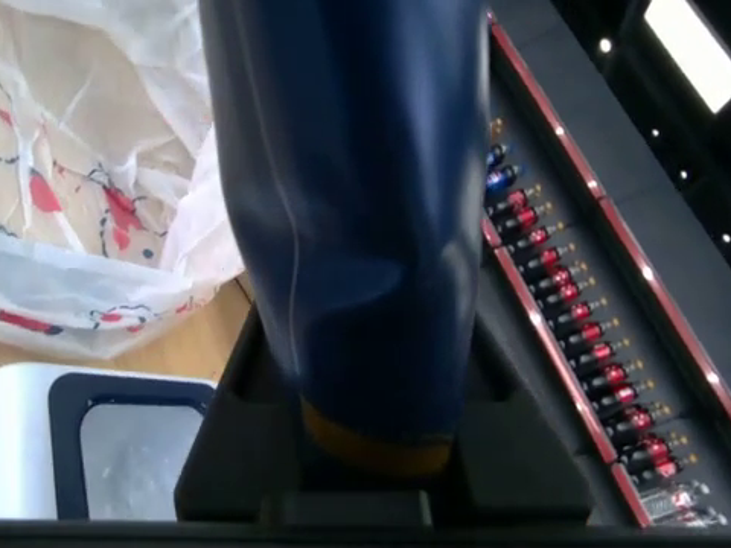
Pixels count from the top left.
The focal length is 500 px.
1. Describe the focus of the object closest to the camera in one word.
Blurry
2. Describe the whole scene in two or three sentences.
A shiny dark blue object fills the upper middle of the view, close to the camera. On the left, a translucent white plastic bag with red and blue markings sits on a light wooden surface, near a white device with a dark-framed grey panel. On the right, a row of bottles, mostly dark with red labels, stands on a dark shelf with red edging, seen at a tilt.
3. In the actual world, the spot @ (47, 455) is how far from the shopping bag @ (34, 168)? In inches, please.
About 8.2 in apart.
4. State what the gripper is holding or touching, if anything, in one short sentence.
The gripper appears to be holding a shiny dark blue object.
